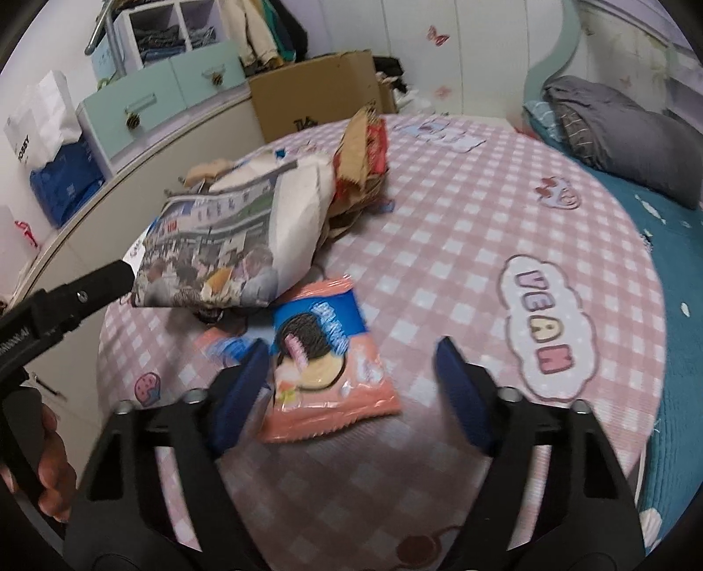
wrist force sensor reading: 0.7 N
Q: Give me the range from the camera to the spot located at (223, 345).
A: 15.4cm
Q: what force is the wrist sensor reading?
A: the wrist sensor is reading 0.7 N.
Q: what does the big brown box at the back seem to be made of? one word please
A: cardboard
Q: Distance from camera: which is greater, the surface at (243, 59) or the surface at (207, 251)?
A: The surface at (243, 59)
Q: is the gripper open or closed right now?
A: the gripper is open.
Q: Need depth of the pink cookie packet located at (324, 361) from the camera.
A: 12.3cm
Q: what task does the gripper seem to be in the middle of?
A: it looks like it's about to pick up a small packet from the table.
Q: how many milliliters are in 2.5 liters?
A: there are 2500 milliliters in 2.5 liters.
